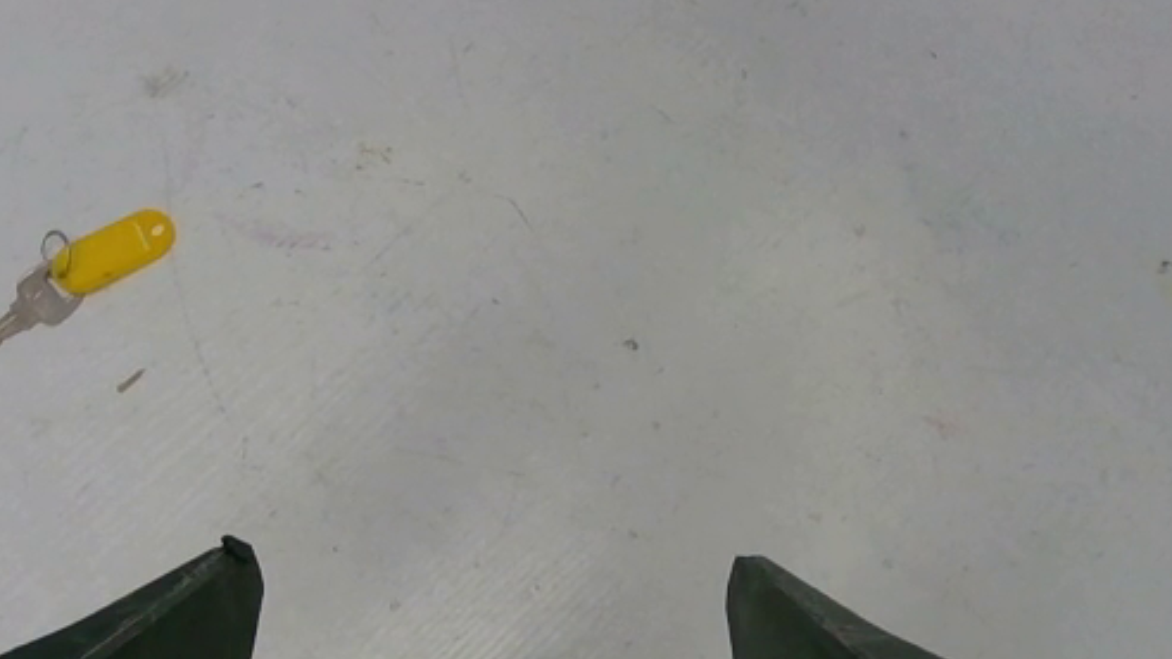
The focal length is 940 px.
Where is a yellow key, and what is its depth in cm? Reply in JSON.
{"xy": [103, 258], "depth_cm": 35.8}
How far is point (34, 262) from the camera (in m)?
0.363
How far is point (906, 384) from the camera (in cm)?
32.2
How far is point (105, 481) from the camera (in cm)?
33.6
